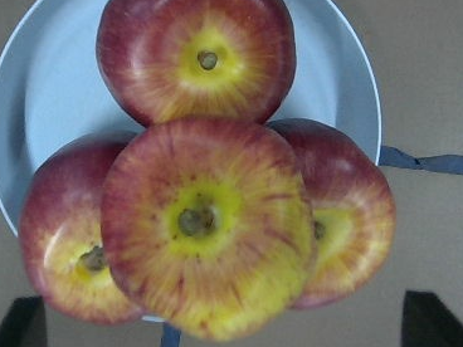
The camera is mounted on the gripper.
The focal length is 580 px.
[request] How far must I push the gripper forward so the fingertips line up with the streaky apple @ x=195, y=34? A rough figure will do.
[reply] About 6 cm.
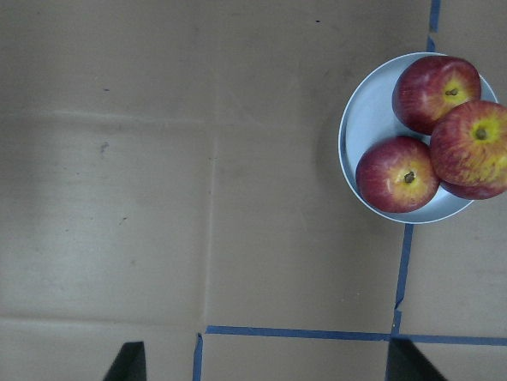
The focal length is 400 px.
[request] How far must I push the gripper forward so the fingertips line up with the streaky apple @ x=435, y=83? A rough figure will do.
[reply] About 23 cm.
